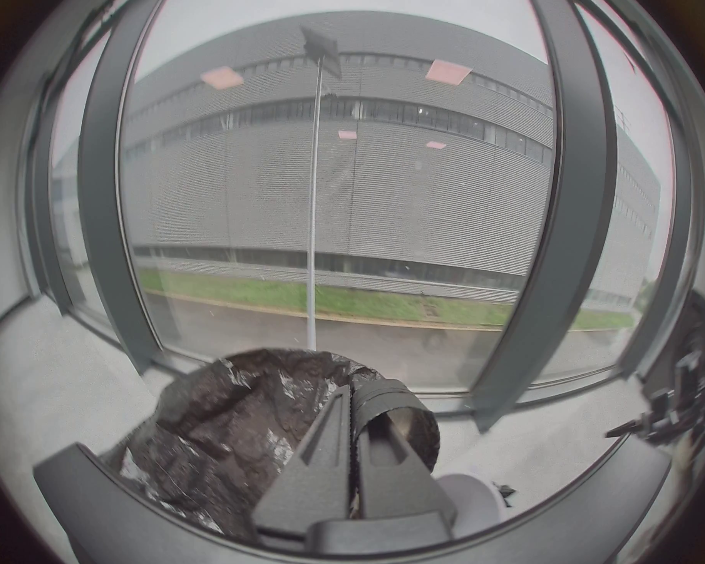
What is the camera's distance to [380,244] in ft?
1.601

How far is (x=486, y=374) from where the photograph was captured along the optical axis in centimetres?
58.8

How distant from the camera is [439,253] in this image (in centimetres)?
48.8

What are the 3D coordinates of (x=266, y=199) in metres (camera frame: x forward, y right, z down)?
(0.468, -0.220, -0.213)

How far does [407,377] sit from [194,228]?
0.825 m

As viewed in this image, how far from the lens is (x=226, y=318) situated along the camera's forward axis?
558 mm

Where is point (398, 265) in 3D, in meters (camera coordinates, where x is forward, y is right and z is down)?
(0.496, 0.116, -0.042)

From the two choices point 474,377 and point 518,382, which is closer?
point 518,382

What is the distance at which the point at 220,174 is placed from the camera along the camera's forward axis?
1.510 ft

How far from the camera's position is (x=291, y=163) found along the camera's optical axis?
46.6 cm

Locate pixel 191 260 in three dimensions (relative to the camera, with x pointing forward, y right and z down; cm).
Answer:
(51.1, -49.7, -6.7)

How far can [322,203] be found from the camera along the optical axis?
474mm

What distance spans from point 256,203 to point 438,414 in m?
0.890

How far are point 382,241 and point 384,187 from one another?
0.135 meters

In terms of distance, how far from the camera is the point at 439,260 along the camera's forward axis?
493mm

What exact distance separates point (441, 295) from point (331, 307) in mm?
298

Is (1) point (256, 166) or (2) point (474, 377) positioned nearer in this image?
(1) point (256, 166)

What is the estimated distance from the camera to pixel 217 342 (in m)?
0.602

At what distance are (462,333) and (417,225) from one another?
34.4cm

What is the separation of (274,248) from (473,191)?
55.4 cm
